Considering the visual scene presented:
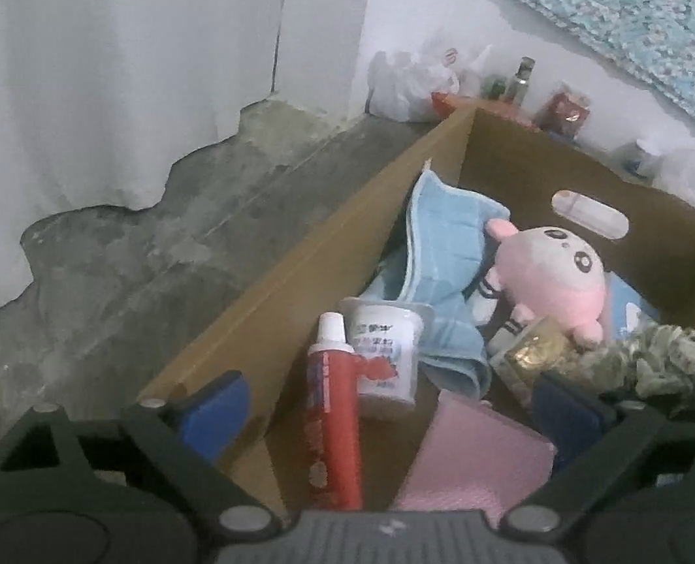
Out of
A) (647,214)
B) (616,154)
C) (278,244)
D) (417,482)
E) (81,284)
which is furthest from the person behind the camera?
(616,154)

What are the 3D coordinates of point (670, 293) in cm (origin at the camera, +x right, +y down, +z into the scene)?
(29.9, 1.3, 39.0)

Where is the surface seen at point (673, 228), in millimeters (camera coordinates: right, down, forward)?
(288, -45, 369)

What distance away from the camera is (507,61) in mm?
1553

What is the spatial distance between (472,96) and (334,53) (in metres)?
0.486

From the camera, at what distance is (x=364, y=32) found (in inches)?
47.45

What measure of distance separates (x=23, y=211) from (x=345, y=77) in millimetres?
906

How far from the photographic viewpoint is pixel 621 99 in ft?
4.663

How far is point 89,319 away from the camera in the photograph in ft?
2.684

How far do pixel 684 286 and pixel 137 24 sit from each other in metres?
0.980

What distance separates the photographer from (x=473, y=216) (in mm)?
389

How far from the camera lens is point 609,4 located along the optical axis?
1.242 metres

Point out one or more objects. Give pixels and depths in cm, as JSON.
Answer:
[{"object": "blue towel", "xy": [445, 242], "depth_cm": 36.4}, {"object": "pink plush toy", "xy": [550, 281], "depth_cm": 33.5}]

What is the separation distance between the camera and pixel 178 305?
0.877m

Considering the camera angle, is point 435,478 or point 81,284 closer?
point 435,478

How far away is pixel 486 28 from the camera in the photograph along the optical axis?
152.1 centimetres

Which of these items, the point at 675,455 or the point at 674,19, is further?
the point at 674,19

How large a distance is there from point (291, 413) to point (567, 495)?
24.9cm
